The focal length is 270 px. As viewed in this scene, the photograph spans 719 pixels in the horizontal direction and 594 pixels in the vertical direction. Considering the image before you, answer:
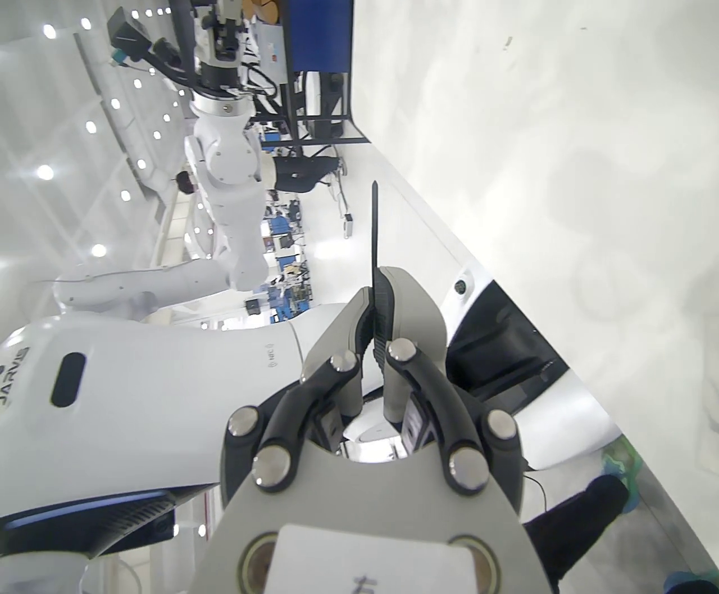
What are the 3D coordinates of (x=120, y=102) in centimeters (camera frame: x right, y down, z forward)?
(-417.7, -294.4, 389.5)

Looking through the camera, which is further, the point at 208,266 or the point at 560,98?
the point at 208,266

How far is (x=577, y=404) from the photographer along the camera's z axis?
59.3 centimetres

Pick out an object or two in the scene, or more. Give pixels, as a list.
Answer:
- thin black zip tie (376,235)

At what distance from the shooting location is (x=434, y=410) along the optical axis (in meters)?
0.066

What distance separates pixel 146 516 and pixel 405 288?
438 millimetres

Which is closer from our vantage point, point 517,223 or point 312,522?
point 312,522

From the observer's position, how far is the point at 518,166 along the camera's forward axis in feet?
0.865

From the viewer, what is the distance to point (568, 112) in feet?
0.688

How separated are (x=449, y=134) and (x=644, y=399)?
1.103 feet

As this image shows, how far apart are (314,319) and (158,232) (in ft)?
19.053

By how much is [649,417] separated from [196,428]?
44.0cm

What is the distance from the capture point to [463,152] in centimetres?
32.8

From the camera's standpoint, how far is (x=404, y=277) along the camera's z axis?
0.102 metres

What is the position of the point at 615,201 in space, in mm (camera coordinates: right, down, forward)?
(176, -60, 193)

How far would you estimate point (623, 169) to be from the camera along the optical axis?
184mm

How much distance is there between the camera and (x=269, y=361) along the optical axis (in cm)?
38.3

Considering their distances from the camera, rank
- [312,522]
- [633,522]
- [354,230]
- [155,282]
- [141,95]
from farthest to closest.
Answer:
[141,95] → [354,230] → [633,522] → [155,282] → [312,522]
